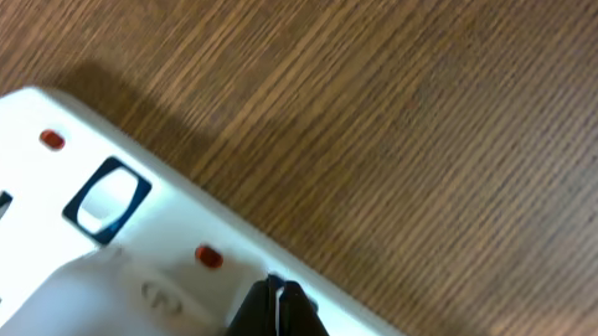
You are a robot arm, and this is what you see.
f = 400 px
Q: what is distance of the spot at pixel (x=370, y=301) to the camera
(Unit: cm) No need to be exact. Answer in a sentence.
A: The distance between the lens and the spot at pixel (x=370, y=301) is 12 centimetres.
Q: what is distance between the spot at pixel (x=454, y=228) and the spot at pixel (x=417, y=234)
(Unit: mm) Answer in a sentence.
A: The spot at pixel (x=454, y=228) and the spot at pixel (x=417, y=234) are 11 millimetres apart.
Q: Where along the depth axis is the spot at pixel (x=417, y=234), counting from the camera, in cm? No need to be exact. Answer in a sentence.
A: Relative to the camera, the spot at pixel (x=417, y=234) sits at a depth of 12 centimetres.
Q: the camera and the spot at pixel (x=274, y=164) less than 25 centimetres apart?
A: Yes.
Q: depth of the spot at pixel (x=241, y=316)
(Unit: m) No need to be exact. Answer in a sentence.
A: The depth of the spot at pixel (x=241, y=316) is 0.07 metres.
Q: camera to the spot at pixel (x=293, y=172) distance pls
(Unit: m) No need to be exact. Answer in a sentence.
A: Measured from the camera, the spot at pixel (x=293, y=172) is 0.13 metres away.
